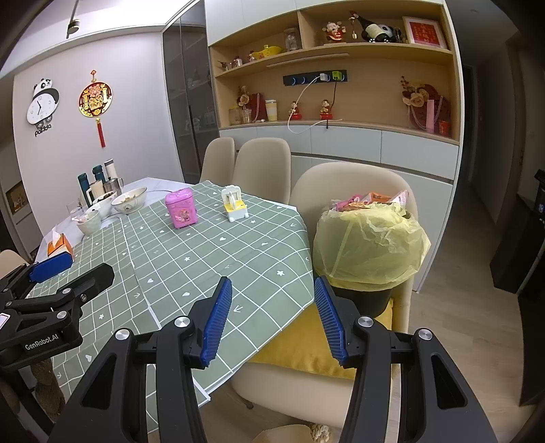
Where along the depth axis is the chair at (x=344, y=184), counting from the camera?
Around 0.568 m
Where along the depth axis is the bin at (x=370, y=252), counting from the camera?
Around 0.350 m
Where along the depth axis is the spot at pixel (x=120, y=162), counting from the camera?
Around 1.685 m
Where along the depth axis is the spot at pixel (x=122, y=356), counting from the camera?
Around 0.050 m
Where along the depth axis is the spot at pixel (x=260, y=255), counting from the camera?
Around 0.430 m
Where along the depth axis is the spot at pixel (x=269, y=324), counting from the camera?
Around 0.298 m
